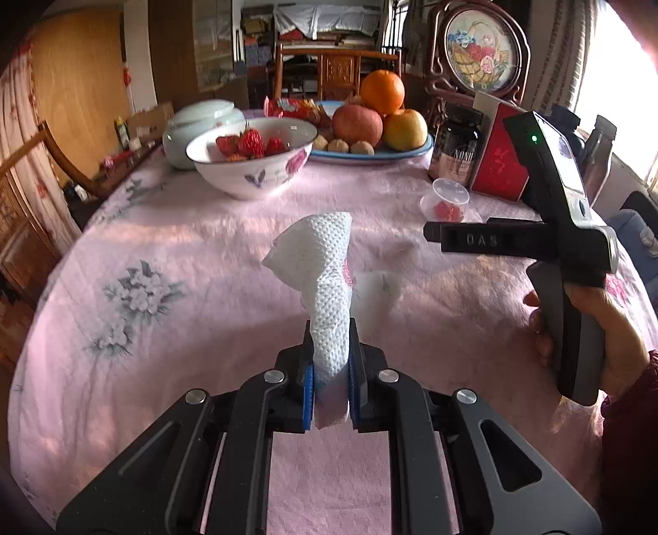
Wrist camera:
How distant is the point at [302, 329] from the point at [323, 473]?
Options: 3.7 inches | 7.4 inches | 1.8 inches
3.7 inches
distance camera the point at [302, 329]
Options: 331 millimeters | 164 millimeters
164 millimeters
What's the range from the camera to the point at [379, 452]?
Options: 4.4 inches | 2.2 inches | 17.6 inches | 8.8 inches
4.4 inches
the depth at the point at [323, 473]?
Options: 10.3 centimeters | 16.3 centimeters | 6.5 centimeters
10.3 centimeters
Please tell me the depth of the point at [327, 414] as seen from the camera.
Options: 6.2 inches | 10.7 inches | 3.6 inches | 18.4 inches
3.6 inches
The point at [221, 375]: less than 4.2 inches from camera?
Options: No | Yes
No
